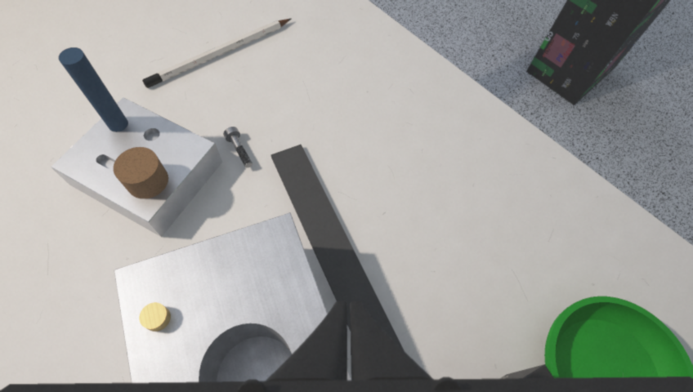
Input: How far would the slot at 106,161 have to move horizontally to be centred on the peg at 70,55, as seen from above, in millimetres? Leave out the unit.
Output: 30
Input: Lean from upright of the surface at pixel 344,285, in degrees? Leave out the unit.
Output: 90
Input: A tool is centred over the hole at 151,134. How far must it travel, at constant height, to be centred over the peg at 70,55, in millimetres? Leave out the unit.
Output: 25
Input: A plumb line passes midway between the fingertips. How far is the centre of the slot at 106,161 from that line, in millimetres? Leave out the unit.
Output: 197
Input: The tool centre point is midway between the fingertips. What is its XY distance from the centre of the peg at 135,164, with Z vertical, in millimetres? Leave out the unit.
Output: 166
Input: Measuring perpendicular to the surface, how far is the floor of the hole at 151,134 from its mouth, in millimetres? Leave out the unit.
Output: 5
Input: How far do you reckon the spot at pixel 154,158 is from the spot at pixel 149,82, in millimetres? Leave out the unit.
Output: 107
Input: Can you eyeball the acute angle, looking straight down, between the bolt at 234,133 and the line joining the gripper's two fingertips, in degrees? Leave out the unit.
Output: 61
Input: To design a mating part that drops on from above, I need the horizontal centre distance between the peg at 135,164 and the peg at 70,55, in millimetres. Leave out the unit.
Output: 53
